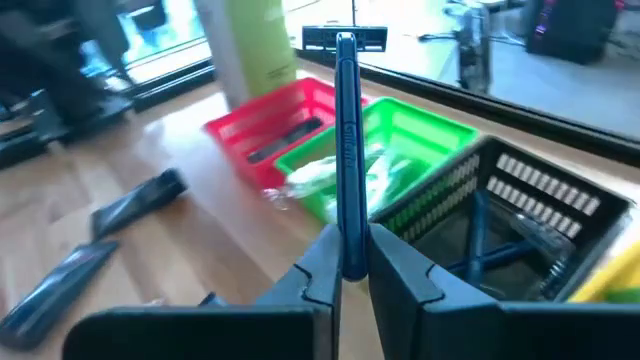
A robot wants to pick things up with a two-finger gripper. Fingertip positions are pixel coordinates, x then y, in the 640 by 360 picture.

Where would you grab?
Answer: [[124, 191], [163, 218]]

